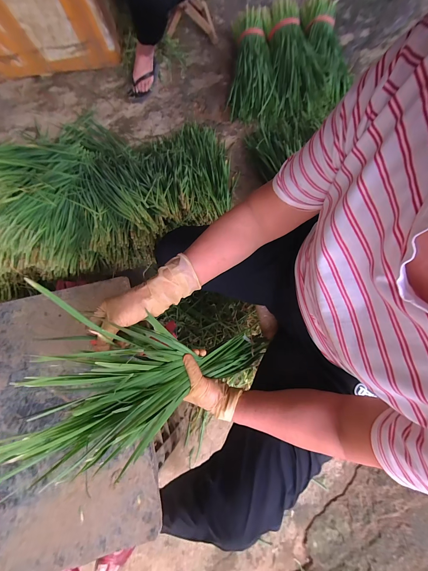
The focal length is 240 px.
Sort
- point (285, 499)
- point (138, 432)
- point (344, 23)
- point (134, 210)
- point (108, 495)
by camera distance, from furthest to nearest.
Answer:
1. point (344, 23)
2. point (134, 210)
3. point (108, 495)
4. point (285, 499)
5. point (138, 432)

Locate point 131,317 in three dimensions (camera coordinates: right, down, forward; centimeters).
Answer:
(-10.7, 4.0, 33.1)

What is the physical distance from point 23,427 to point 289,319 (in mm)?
523

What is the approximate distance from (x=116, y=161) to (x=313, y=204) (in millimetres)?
697

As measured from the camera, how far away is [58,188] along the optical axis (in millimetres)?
627

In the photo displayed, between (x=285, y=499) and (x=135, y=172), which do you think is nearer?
(x=285, y=499)

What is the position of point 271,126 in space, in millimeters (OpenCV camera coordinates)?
(233, -643, 926)

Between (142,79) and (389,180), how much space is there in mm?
1184

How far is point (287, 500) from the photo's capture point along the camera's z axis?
1.248ft

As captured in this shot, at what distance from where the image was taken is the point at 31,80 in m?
1.074

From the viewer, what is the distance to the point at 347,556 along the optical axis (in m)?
0.600

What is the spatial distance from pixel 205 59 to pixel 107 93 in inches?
18.24

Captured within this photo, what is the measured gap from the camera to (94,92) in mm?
1036

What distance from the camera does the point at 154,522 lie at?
41.3cm

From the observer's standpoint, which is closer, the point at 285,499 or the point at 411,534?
the point at 285,499

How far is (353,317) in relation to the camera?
0.239 metres

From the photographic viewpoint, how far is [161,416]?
1.188 ft

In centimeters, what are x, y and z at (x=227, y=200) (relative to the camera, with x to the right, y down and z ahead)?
(5.4, -31.2, 85.6)

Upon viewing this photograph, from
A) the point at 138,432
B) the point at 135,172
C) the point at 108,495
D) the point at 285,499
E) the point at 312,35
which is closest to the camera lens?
the point at 138,432

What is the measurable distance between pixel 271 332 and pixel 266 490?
265 millimetres

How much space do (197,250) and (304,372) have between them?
294 mm

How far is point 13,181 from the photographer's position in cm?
52.2

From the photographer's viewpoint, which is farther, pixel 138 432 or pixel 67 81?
pixel 67 81
